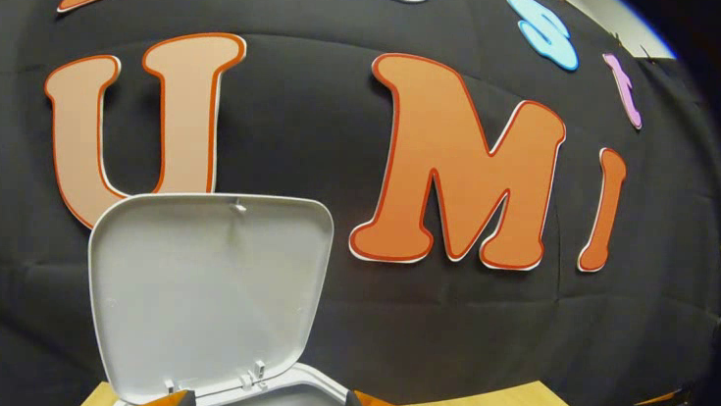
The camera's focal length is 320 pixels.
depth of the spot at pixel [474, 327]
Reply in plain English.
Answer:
About 51 centimeters.
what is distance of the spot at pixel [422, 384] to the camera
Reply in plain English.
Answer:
Roughly 52 centimeters.
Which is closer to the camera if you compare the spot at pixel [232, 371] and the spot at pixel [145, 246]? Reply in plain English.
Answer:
The closer one is the spot at pixel [145, 246].
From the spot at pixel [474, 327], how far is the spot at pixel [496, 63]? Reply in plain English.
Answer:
About 51 centimeters.
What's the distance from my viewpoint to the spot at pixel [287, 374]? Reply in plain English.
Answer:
Around 28 centimeters.
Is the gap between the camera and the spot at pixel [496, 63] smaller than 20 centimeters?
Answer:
nope
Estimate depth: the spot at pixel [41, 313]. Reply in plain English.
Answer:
29 centimeters, roughly.
